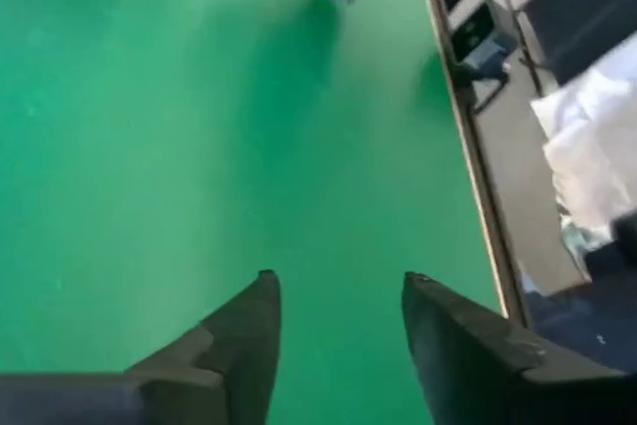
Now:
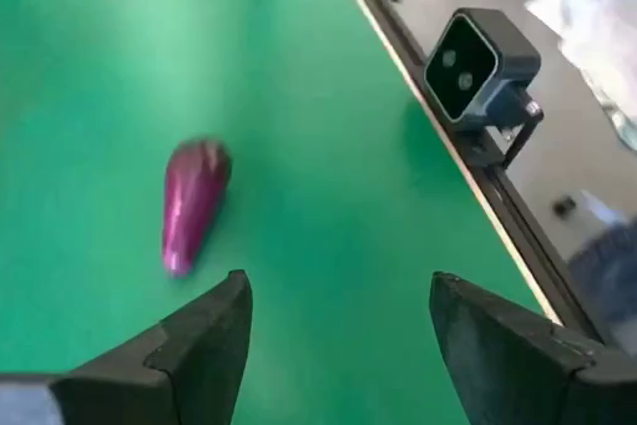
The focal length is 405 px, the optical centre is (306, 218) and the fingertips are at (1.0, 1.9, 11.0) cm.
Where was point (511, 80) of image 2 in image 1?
[500, 48]
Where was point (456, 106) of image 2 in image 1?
[462, 54]
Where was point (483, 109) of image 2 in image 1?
[477, 61]
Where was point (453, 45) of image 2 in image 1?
[474, 20]
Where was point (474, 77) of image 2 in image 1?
[479, 39]
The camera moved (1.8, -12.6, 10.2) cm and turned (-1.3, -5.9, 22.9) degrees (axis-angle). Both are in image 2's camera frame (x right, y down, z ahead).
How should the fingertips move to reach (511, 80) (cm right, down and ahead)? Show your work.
In image 1: (500, 48)
Lens distortion: small
Corrected for the turn = (500, 48) rotated by (1.3, 5.9, -22.9) degrees = (465, -46)
Disparity in y = -46 - 80 = -126 px
Pixels from centre = -46 - 218 = -264 px
Depth = (focal length * move down - pixels from centre * move ahead) / disparity = (405 * (-12.6) - (-264) * 10.2) / (-126) = (-5103 - (-2692.8)) / (-126) = -2410.2 / (-126) = 19.1 cm
Right of the camera ≈ 9.8 cm
Down from the camera ≈ -6.6 cm
From the fingertips = (right, down, depth) - fingertips = (9.8, -6.6, 19.1) - (1.0, 1.9, 11.0) = (8.8, -8.5, 8.1) cm
If I closed now, would that point be between the fingertips? no
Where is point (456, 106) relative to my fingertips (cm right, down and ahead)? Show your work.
In image 1: (462, 54)
Lens distortion: small
Corrected for the turn = (462, 54) rotated by (1.3, 5.9, -22.9) degrees = (429, -22)
Disparity in y = -22 - 106 = -128 px
Pixels from centre = -22 - 218 = -240 px
Depth = (focal length * move down - pixels from centre * move ahead) / disparity = (405 * (-12.6) - (-240) * 10.2) / (-128) = (-5103 - (-2448)) / (-128) = -2655 / (-128) = 20.7 cm
Right of the camera = (x - centre x) * depth / focal length = (456 - 306) * 20.7 / 405 = 7.7 cm
Down from the camera = (y - centre y) * depth / focal length = (106 - 218) * 20.7 / 405 = -5.7 cm
From the fingertips = (right, down, depth) - fingertips = (7.7, -5.7, 20.7) - (1.0, 1.9, 11.0) = (6.7, -7.6, 9.7) cm
If I closed now, would that point be between the fingertips? no
